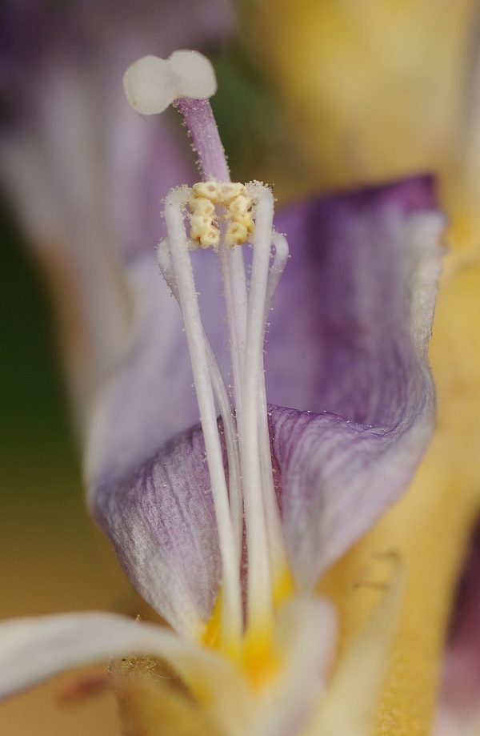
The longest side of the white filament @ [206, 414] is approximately 0.010 metres.
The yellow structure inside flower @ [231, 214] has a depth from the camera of 0.039 metres.
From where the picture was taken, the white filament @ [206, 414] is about 0.037 metres away.
